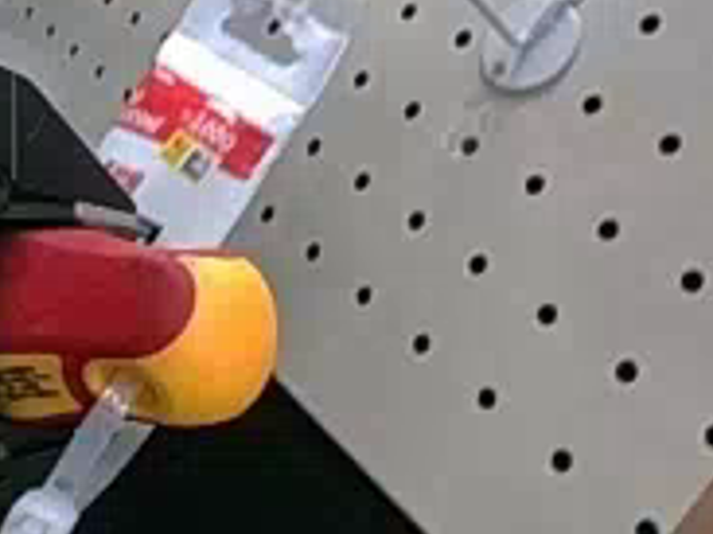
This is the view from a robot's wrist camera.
How far is it from pixel (391,111) over to pixel (414,270) in metres? Answer in a sentence.
Answer:
My estimate is 0.062 m.
Compared with pixel (40,29), is pixel (539,228) closer to the camera?
Answer:
yes
What depth does the camera see pixel (286,83) at in metres? Answer in a sentence.
Answer:
It's roughly 0.192 m from the lens.
Say the depth of pixel (559,461). Use metres. Tell me briefly.
Answer:
0.221 m from the camera.
Estimate the distance from the camera to pixel (414,270). Use metres. Answer in a sentence.
Answer:
The depth is 0.266 m.
which one is more distant pixel (173,13) or pixel (391,111)
Answer in a sentence.
Answer:
I think pixel (173,13).
How far does pixel (559,461) sit from pixel (286,83) in metres? Tell me briefly.
Answer:
Around 0.119 m, point to point.
